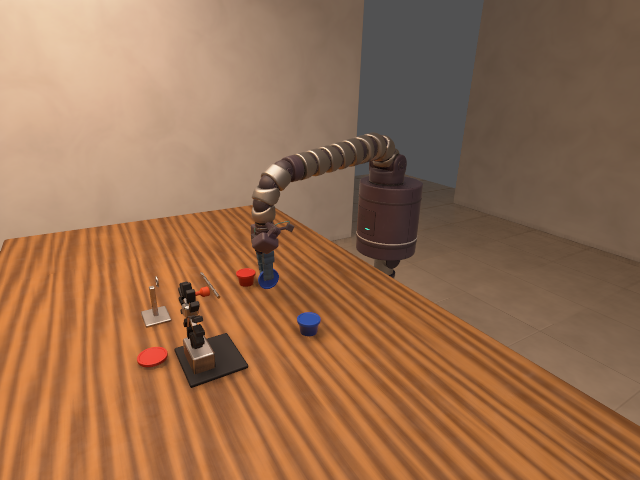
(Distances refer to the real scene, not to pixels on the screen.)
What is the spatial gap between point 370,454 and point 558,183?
4.283 m

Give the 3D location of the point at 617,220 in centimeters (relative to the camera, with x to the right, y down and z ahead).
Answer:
(285.0, -18.7, 381.6)

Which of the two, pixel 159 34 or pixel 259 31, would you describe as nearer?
pixel 159 34

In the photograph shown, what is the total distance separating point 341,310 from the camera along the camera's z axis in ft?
4.569

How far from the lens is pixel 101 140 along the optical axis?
8.866 feet

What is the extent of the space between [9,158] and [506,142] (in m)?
4.687

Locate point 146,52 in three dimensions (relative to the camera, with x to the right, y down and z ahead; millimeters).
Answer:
(-1165, -1259, 2673)

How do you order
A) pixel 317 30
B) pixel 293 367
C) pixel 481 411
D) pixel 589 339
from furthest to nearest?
pixel 317 30 → pixel 589 339 → pixel 293 367 → pixel 481 411

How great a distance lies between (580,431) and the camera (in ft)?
3.033

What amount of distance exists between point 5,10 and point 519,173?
4717 millimetres

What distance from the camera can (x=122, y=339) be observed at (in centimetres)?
121.0

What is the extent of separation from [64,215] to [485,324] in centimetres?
296.9

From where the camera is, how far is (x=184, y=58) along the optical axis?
2.804 meters

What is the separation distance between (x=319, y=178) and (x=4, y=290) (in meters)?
2.647

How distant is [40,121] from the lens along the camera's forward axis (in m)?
2.496

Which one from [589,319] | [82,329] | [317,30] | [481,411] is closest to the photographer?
[481,411]

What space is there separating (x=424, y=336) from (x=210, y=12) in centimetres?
268.1

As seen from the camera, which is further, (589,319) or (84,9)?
(589,319)

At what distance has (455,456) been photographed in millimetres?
855

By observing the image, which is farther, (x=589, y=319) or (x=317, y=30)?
(x=317, y=30)

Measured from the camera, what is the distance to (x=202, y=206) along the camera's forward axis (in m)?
3.222

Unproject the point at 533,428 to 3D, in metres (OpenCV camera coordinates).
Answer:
(0.498, 0.440, 0.930)

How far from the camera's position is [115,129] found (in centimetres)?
272.4
